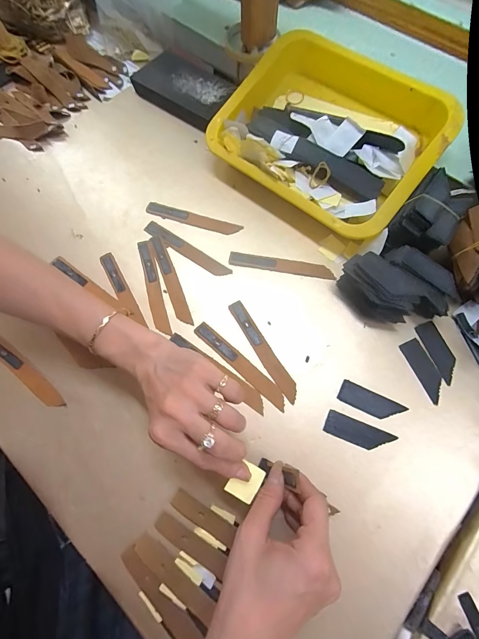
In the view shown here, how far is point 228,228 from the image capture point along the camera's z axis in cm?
38.4

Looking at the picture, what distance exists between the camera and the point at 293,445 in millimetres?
299

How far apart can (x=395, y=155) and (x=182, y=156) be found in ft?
0.909

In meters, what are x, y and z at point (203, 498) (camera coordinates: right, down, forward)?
(-0.034, 0.168, 0.285)

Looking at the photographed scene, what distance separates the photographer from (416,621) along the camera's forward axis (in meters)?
0.250

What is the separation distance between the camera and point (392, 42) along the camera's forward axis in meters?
0.433

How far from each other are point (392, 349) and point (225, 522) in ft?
0.787

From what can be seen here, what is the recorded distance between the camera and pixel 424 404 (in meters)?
0.307

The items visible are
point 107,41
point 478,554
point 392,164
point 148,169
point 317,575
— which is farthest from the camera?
point 107,41

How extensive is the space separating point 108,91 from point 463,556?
714 millimetres

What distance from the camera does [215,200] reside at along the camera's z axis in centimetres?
39.8

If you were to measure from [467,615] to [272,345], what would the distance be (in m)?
0.273

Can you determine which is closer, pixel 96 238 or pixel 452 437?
pixel 452 437

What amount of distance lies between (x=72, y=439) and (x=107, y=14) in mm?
630

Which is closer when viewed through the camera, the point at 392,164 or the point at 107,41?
the point at 392,164

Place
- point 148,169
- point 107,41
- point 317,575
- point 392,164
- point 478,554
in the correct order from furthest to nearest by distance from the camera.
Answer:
point 107,41 > point 148,169 > point 392,164 > point 478,554 > point 317,575

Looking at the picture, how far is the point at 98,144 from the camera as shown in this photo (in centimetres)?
43.9

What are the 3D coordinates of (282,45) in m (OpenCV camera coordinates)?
(0.054, -0.347, 0.384)

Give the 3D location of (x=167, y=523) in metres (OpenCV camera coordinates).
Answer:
(-0.066, 0.187, 0.277)

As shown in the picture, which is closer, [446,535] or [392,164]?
[446,535]

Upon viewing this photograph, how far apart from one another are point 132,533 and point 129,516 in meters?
0.014

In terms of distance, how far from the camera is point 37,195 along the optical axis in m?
0.410

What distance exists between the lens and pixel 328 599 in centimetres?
19.9
